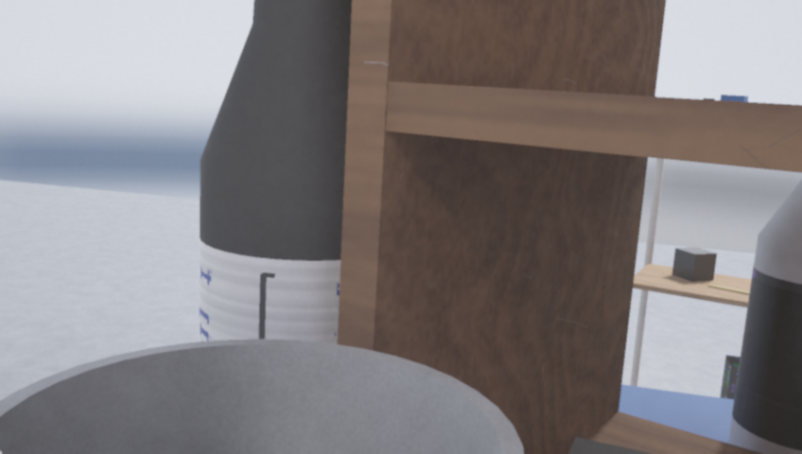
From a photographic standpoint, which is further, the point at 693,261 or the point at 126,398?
the point at 693,261

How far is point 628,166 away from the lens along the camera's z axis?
33.2 centimetres

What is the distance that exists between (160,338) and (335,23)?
2.388m

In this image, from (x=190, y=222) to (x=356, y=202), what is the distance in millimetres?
4300

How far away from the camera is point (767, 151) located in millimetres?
136

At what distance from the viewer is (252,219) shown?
0.204m

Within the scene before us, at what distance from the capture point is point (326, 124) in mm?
204

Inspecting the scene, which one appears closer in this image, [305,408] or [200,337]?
[305,408]

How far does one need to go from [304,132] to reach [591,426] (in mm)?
214

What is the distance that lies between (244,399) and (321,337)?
0.069 m

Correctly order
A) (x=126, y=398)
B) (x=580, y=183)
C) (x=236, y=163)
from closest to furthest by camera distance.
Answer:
(x=126, y=398), (x=236, y=163), (x=580, y=183)

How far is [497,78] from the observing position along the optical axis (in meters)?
0.224

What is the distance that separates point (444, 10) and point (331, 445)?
0.369ft

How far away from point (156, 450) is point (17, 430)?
29 millimetres

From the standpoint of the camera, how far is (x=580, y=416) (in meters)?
0.330

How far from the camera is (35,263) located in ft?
10.692

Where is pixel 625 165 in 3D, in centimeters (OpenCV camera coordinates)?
(9.6, -2.6, 32.9)

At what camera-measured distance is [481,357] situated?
0.243 meters

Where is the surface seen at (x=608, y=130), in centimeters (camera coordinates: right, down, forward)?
(4.1, -1.9, 15.2)

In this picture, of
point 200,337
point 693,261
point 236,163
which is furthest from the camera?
point 693,261

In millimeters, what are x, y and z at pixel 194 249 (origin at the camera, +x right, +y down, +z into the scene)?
(-992, 107, 3687)

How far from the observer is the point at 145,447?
133 millimetres
